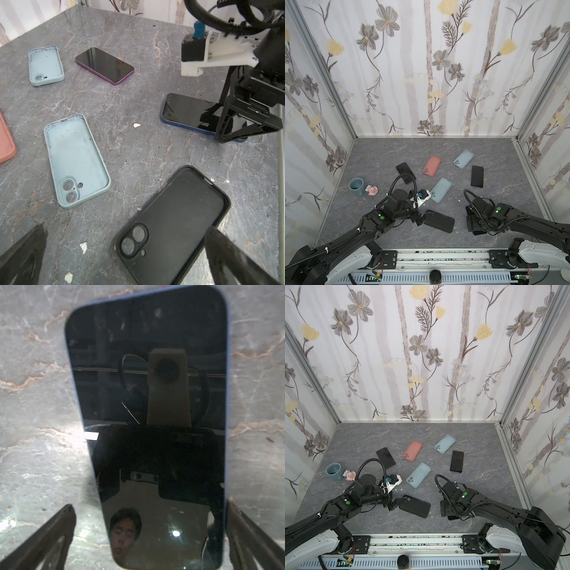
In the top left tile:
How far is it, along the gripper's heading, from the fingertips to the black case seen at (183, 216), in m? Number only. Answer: 0.080
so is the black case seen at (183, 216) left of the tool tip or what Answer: no
